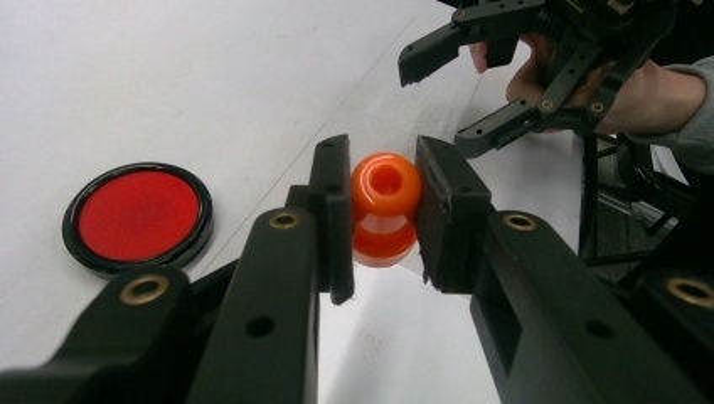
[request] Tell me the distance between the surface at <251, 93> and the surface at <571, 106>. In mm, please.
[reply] 212 mm
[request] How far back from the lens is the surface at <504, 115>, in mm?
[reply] 184 mm
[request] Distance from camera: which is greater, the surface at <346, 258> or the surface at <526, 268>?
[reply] the surface at <346, 258>
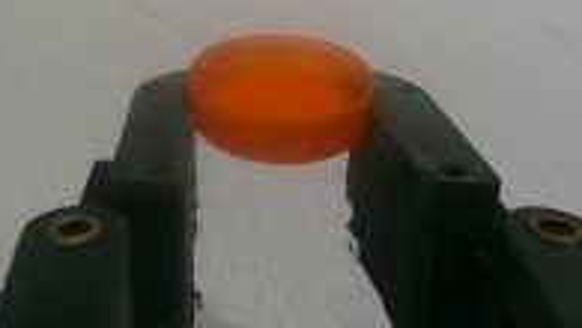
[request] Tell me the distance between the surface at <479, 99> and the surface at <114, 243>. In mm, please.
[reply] 155 mm
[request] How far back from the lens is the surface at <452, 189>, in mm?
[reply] 74 mm
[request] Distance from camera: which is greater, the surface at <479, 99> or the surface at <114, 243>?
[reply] the surface at <479, 99>
